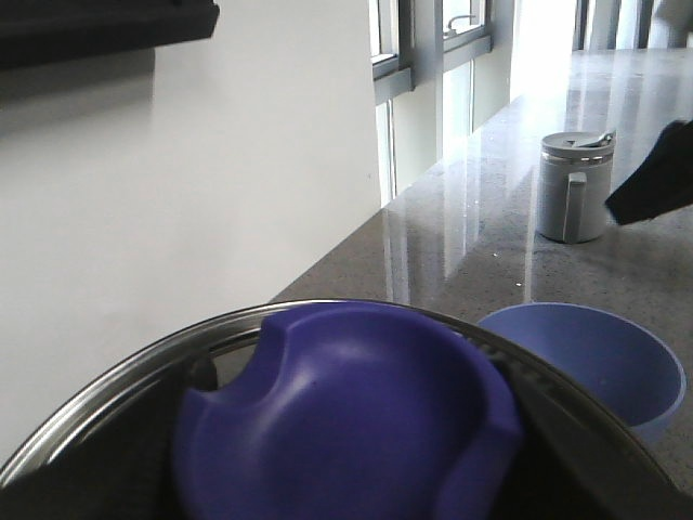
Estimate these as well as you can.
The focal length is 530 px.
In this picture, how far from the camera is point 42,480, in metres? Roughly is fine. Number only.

0.07

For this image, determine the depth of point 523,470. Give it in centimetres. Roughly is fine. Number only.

10

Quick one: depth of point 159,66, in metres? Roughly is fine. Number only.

0.43

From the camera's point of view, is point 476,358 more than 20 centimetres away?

nope

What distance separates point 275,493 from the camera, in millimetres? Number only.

82

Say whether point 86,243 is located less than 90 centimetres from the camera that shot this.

yep

